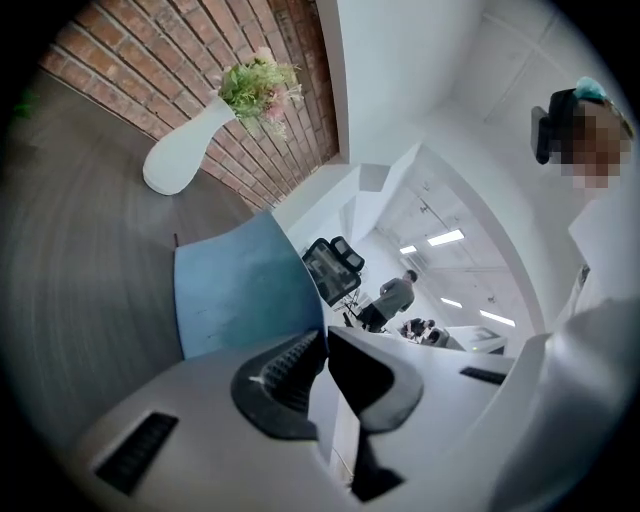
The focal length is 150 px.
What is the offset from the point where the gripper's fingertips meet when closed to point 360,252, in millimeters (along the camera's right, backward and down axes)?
(1440, -5370, -148)

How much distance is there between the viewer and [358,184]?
1.224m

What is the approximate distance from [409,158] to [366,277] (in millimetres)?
4685

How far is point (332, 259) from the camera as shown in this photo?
1.268m

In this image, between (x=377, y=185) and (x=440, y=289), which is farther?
(x=440, y=289)

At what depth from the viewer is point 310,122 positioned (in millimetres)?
636

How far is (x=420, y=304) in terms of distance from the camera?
177.63 inches

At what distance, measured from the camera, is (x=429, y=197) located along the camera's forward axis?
2.696m

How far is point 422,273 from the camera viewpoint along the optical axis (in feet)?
15.633

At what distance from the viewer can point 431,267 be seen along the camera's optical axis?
183.44 inches

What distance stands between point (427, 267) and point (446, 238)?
220.8 centimetres

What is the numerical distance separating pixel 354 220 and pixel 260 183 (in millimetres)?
1888

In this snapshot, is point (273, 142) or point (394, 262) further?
point (394, 262)

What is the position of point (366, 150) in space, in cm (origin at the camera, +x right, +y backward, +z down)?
(32.8, -94.7, -76.3)

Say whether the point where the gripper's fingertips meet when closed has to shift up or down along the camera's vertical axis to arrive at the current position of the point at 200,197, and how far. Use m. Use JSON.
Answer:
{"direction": "up", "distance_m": 0.208}

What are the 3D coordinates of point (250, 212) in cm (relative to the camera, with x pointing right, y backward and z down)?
(-32.2, -63.6, -19.4)

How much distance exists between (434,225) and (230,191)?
13.807 feet

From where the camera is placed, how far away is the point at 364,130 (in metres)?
0.756

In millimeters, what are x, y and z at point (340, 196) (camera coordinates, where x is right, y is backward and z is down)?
(156, -1178, -479)

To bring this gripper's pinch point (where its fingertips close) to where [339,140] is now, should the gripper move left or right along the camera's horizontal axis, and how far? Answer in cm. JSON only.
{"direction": "right", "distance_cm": 10.8}

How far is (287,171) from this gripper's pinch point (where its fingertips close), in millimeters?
945

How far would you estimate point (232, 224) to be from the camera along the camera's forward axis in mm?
397

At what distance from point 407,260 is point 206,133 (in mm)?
6023

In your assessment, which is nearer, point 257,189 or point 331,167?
point 257,189

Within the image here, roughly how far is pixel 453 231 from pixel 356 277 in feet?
8.970

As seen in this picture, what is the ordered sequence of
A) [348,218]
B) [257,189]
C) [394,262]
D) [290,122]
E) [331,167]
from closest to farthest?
[290,122]
[257,189]
[331,167]
[348,218]
[394,262]

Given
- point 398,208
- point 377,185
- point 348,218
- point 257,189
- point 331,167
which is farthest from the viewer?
point 398,208
